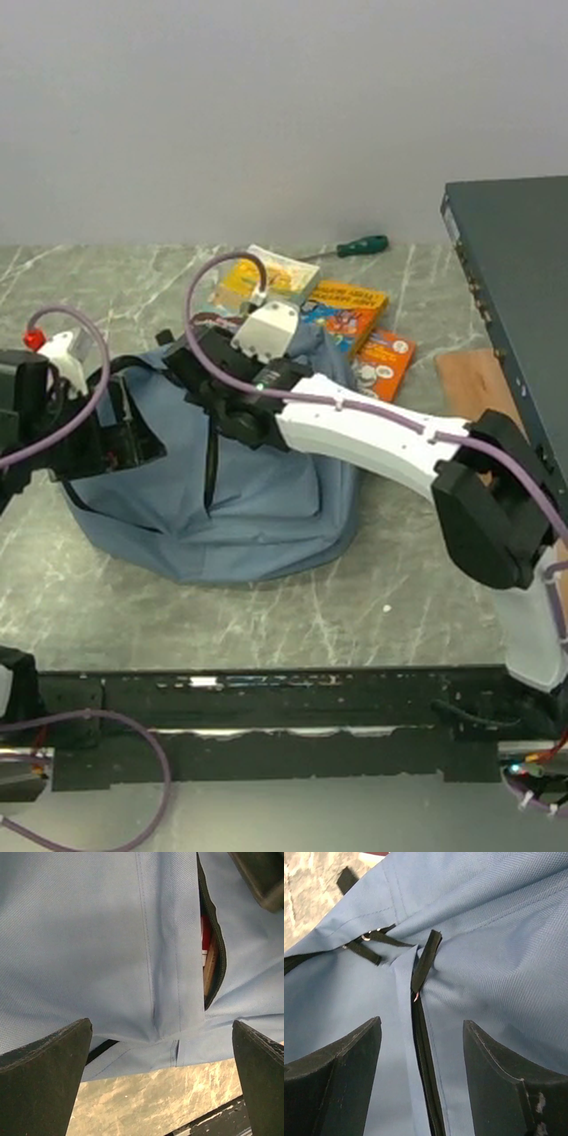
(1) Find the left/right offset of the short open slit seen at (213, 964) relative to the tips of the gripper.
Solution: Right by 4.3 cm.
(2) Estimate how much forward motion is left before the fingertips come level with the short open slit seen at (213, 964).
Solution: About 8.8 cm.
